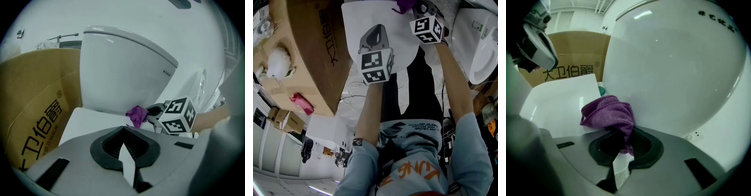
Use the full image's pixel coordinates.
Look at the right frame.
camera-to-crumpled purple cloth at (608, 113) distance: 10 cm
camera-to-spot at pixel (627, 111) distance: 11 cm
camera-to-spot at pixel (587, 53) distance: 24 cm
